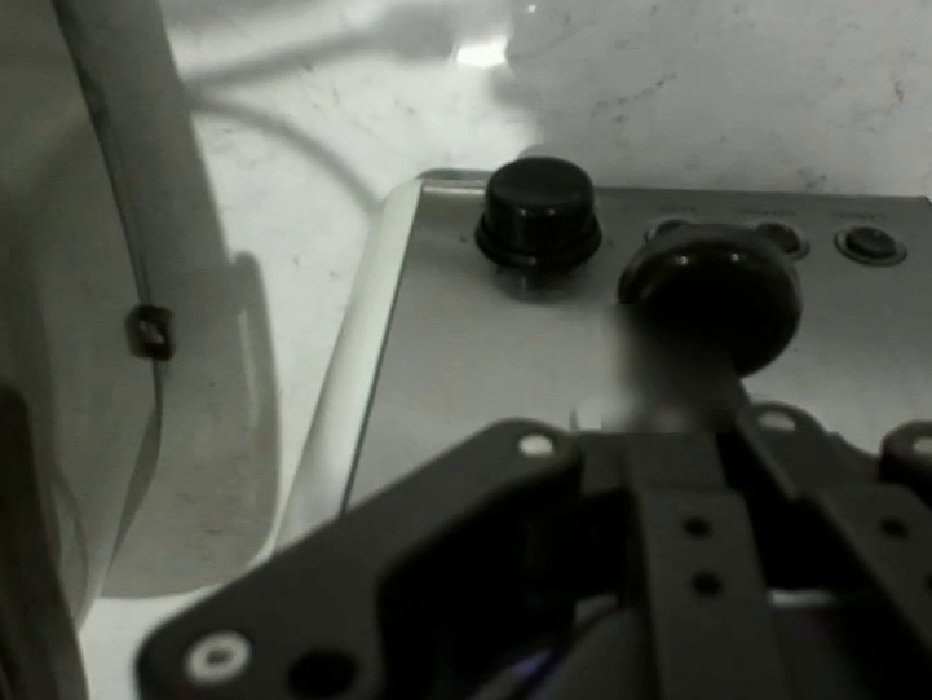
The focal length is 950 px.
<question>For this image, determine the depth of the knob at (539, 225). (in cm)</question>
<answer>21.2 centimetres.</answer>
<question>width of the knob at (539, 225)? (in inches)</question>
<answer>1.0 inches.</answer>
